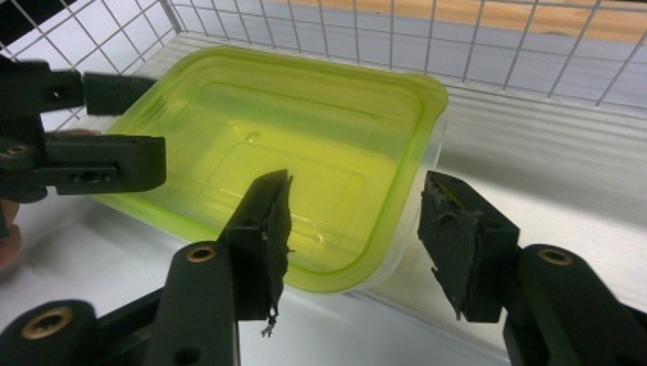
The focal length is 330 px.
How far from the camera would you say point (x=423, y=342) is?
The camera is 152 mm from point (x=423, y=342).

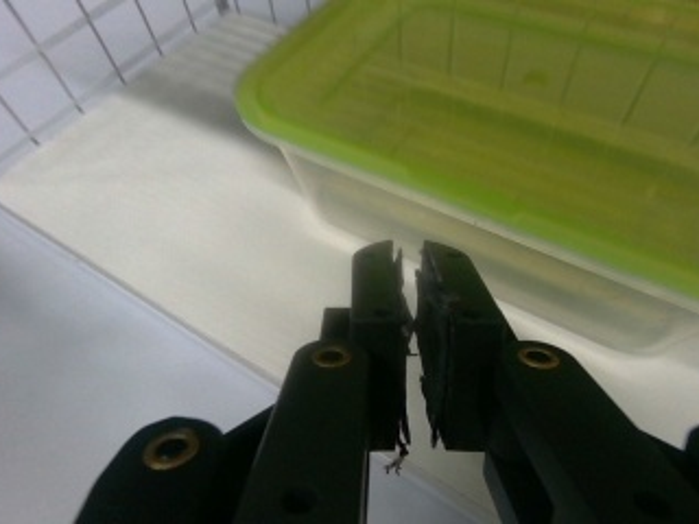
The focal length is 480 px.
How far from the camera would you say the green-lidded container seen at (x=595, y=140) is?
The camera is 183 mm from the green-lidded container seen at (x=595, y=140).

